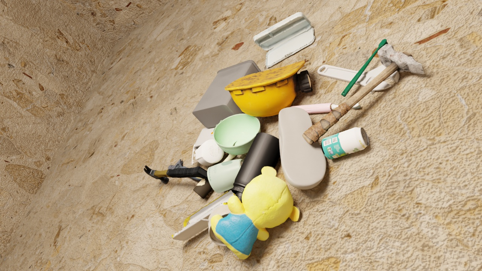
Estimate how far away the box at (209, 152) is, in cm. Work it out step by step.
Opposite edges: (197, 161), (218, 145)
True size: about 8.8 cm
Size in the image = sqrt((218 - 197)^2 + (161 - 145)^2) = 26 px
Focal length: about 350 px
Depth = focal length * true size / size in the image = 350 * 8.8 / 26 = 118.5 cm
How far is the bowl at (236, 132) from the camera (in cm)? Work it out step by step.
Opposite edges: (213, 131), (259, 131)
True size: about 14.5 cm
Size in the image = 259 - 213 = 46 px
Depth = focal length * true size / size in the image = 350 * 14.5 / 46 = 110.3 cm
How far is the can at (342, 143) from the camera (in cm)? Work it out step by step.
Opposite edges: (322, 150), (367, 135)
True size: about 11.2 cm
Size in the image = sqrt((367 - 322)^2 + (150 - 135)^2) = 47 px
Depth = focal length * true size / size in the image = 350 * 11.2 / 47 = 83.4 cm
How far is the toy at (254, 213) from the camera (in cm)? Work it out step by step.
Opposite edges: (221, 242), (285, 182)
True size: about 20.8 cm
Size in the image = sqrt((285 - 221)^2 + (242 - 182)^2) = 88 px
Depth = focal length * true size / size in the image = 350 * 20.8 / 88 = 82.7 cm
